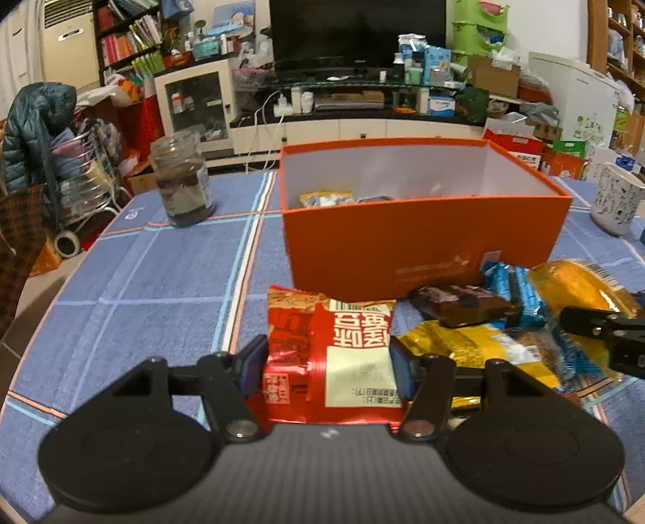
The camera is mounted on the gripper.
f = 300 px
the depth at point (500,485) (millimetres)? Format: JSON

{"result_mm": 37}

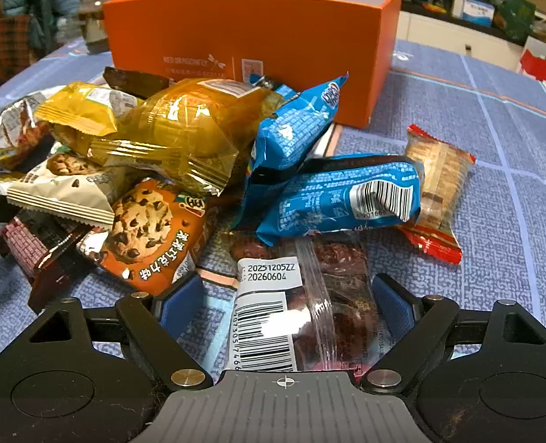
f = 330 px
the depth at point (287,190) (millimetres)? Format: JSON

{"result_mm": 160}

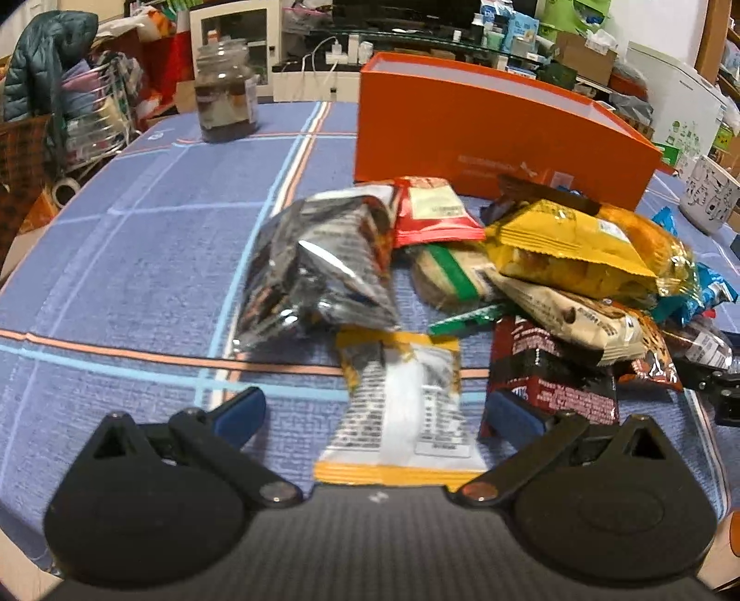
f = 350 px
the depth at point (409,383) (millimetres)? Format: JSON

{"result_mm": 138}

